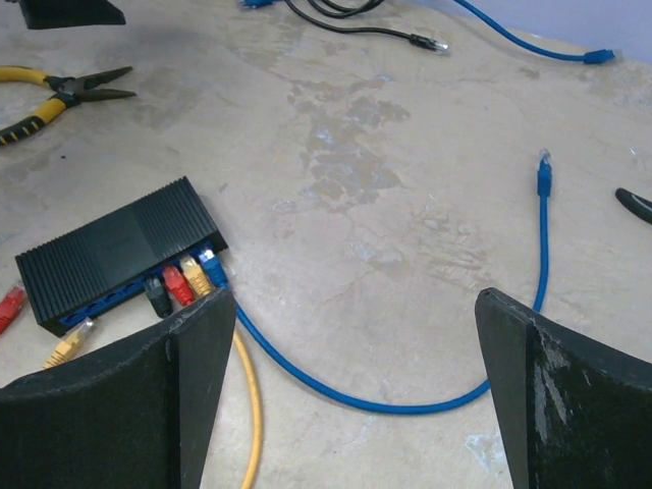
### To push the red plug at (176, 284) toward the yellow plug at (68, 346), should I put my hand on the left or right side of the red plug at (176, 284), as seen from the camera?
Right

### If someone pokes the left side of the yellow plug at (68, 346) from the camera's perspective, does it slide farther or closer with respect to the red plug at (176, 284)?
Closer

